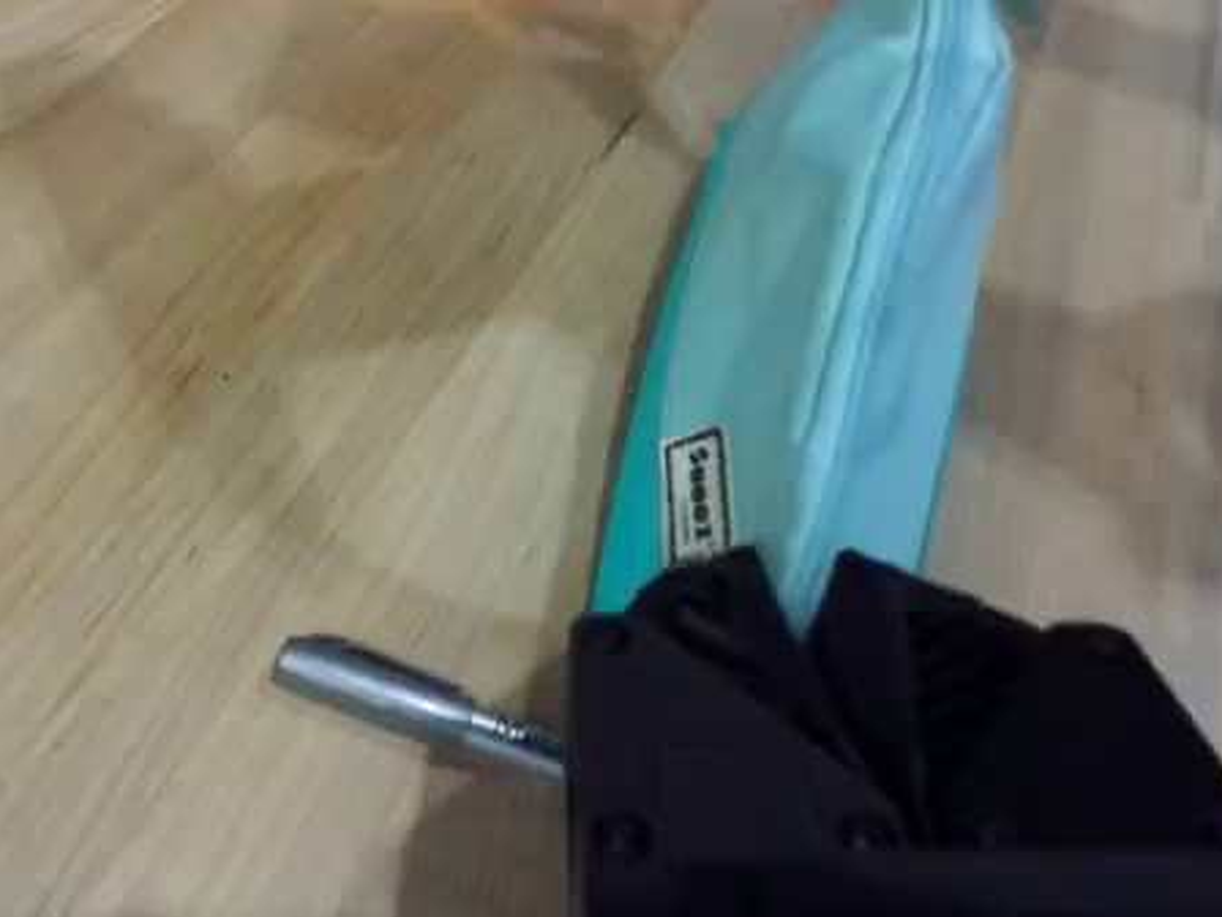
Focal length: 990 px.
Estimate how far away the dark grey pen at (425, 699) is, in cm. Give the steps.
True size ≈ 1.5 cm
Edges: (410, 738), (435, 674)
Size in the image = √((435 - 410)² + (738 - 674)²) = 69 px
Depth = focal length × true size / size in the image = 990 × 1.5 / 69 = 21.5 cm
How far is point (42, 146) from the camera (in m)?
0.27
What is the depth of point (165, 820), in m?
0.21
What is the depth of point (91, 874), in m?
0.20
